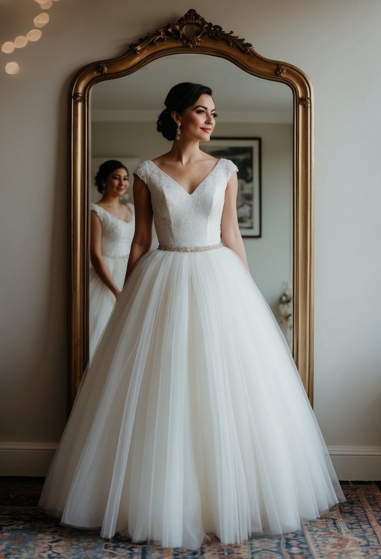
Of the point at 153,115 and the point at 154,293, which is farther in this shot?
the point at 153,115

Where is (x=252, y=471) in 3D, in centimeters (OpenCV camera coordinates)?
(23, 70, 196)

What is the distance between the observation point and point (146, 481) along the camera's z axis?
190 cm

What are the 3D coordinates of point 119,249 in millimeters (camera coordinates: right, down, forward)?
(-343, -146, 2604)

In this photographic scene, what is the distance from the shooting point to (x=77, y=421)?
222 cm

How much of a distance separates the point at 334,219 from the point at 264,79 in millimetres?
753

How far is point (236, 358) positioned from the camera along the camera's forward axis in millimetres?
2053

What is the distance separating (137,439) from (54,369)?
34.4 inches

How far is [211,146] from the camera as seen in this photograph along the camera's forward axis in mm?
2551

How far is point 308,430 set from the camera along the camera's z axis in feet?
7.15

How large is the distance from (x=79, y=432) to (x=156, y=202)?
102 centimetres

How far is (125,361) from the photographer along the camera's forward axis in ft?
6.82

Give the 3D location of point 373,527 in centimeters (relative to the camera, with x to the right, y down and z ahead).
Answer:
(72, 98, 211)

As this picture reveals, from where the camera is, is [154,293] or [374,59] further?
[374,59]

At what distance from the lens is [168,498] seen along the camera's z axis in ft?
6.10

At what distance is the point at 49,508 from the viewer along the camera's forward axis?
86.0 inches

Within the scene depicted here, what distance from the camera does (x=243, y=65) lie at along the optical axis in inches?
101

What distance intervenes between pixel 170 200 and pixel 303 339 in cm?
94

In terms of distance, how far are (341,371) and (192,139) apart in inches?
52.4

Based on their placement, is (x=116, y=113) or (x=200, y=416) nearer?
(x=200, y=416)

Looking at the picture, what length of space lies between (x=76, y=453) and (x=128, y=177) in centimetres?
126
